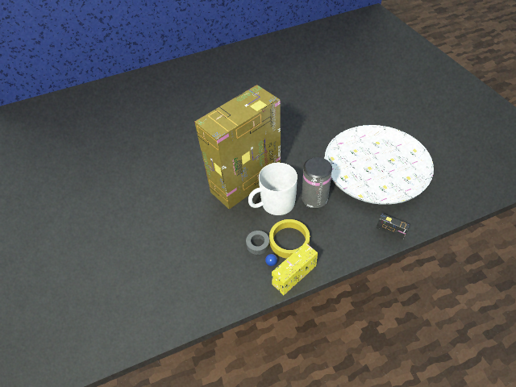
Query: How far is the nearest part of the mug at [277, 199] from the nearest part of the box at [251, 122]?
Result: 23 mm
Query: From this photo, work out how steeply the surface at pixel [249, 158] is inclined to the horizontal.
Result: 90 degrees
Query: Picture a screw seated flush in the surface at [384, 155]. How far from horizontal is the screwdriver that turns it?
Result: 90 degrees
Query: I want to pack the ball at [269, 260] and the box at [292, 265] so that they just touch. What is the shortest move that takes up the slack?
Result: 26 mm
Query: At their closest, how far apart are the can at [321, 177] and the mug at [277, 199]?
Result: 15 mm
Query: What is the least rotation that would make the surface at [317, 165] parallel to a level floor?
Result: 0 degrees
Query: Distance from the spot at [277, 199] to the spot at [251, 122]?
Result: 191 mm
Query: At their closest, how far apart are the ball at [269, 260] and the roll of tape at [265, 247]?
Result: 18 mm
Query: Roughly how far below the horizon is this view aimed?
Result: 51 degrees
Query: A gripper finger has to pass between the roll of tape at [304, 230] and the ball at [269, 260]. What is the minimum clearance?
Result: 11 mm
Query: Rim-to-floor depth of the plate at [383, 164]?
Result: 25 mm
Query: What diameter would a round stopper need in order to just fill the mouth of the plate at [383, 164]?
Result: 271 mm
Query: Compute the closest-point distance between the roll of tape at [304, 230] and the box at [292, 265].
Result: 6 mm
